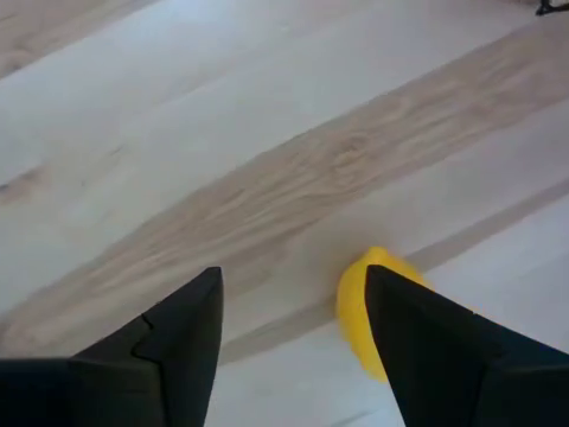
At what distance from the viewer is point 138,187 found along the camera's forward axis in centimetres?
19.7

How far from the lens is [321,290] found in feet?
0.735

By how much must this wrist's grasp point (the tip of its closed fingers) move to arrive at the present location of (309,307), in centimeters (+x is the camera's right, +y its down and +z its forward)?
(1.2, 3.5, 11.6)

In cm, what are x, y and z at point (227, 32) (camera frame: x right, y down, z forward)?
(-2.9, -8.9, 18.8)

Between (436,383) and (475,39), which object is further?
(475,39)

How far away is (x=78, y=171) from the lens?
19.0 cm

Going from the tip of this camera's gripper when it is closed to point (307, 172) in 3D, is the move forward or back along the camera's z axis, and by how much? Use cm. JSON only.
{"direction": "forward", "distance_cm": 9.9}

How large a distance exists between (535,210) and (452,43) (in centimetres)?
10.9

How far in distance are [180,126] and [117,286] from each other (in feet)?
0.309

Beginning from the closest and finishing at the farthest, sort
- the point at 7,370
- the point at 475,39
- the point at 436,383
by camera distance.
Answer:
the point at 7,370 → the point at 436,383 → the point at 475,39

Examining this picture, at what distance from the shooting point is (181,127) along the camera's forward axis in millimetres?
194

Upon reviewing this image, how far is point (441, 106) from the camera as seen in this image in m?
0.212

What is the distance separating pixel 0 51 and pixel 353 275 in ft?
0.688

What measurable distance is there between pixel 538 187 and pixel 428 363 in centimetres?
20.1

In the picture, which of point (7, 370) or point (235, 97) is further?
point (235, 97)

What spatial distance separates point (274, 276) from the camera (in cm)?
21.8

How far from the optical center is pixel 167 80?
18.8 cm

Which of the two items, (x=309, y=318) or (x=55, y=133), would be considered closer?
(x=55, y=133)

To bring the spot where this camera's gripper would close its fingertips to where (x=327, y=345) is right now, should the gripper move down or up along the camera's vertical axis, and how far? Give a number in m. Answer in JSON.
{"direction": "down", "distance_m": 0.060}

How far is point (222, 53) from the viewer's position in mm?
190

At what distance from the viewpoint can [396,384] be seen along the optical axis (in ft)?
0.292

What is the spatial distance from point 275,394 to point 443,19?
0.231 m

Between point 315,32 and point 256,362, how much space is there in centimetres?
18.6

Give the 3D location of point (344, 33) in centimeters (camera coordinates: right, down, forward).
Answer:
(3.0, -9.1, 19.7)

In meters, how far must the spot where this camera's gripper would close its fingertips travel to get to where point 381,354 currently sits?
0.029

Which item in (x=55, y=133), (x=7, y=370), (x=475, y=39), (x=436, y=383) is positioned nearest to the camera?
(x=7, y=370)

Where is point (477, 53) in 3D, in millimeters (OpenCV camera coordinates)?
(101, -84, 209)
